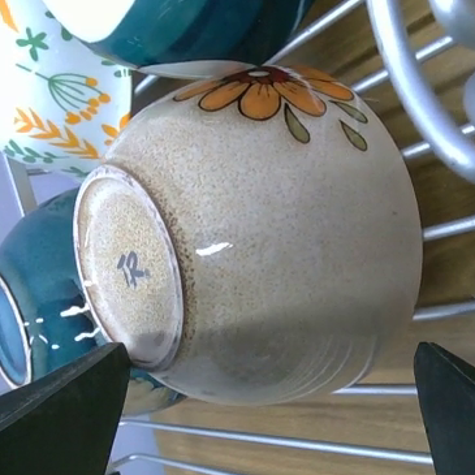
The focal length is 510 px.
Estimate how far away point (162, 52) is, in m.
0.148
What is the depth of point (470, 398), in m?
0.104
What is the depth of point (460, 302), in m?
0.193
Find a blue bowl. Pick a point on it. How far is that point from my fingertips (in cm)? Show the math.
Where the fingertips would meet: pixel (270, 354), depth ≈ 14.9 cm
Blue bowl: pixel (182, 24), depth ≈ 13.7 cm
Forward = object depth − fingertip depth = 13.7 − 14.9 = -1.2 cm
Right of the fingertips ≈ -2.3 cm
Down from the fingertips ≈ -9.0 cm
Total distance = √(forward² + right² + down²) = √((-1.2)² + (-2.3)² + (-9.0)²) = 9.4 cm
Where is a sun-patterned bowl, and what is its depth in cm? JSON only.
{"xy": [18, 78], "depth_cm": 21.5}
